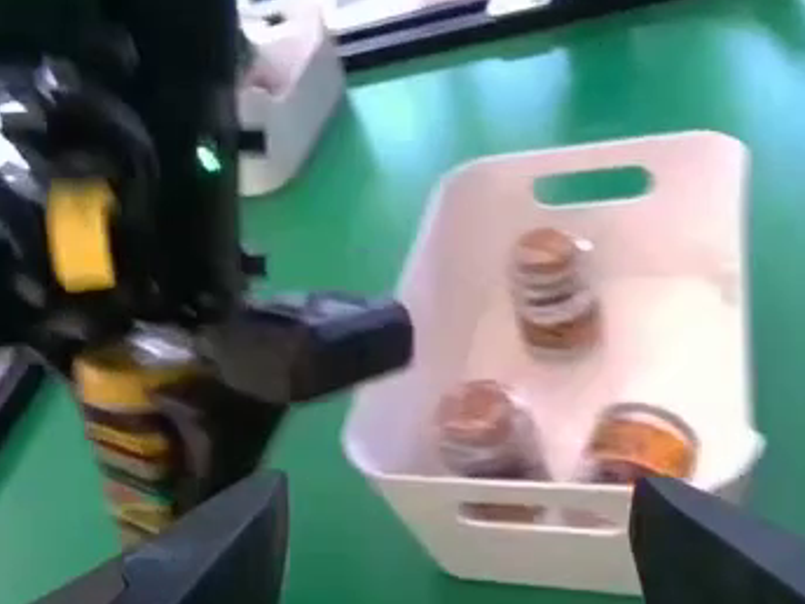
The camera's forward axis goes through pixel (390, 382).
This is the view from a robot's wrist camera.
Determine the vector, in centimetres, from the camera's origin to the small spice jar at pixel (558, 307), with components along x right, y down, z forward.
(7.7, -3.4, 35.1)

